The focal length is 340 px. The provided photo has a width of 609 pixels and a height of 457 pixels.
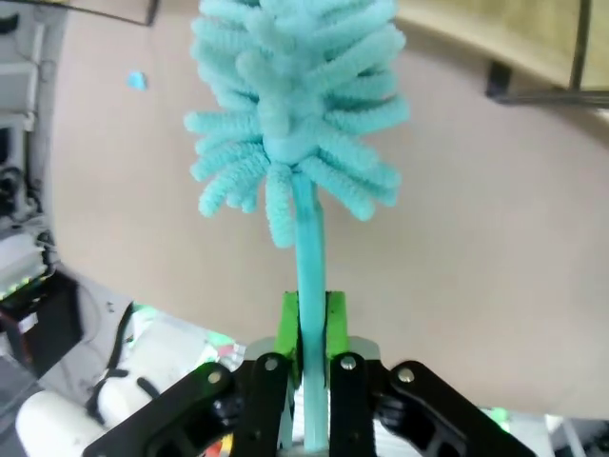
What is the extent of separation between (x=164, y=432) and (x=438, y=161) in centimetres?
34.4

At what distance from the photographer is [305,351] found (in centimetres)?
12.4

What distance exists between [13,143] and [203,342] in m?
1.71

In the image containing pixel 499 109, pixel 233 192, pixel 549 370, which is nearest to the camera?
pixel 233 192

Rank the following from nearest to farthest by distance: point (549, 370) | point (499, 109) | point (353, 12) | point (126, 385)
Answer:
point (353, 12) < point (499, 109) < point (549, 370) < point (126, 385)

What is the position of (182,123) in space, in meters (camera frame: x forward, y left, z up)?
(0.377, 0.145, 0.133)

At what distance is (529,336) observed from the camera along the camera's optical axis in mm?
389

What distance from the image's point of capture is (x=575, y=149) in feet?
0.97

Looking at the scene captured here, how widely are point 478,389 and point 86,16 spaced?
0.79 meters

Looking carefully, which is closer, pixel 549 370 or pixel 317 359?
pixel 317 359

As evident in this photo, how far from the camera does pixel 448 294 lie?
39.1 cm

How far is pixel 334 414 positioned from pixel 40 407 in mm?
515

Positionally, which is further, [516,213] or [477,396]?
[477,396]

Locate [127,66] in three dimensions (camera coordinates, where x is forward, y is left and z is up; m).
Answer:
(0.360, 0.225, 0.215)

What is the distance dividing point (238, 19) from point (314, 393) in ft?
0.46

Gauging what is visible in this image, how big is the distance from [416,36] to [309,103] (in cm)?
28.2

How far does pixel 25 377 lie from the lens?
221.0 cm

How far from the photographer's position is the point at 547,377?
0.41 meters

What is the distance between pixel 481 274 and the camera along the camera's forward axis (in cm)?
37.4

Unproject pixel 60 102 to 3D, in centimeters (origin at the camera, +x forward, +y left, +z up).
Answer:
(39.5, 36.6, 19.9)

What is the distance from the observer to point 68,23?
0.35 metres

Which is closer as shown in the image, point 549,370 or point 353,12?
point 353,12

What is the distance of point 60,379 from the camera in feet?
7.55
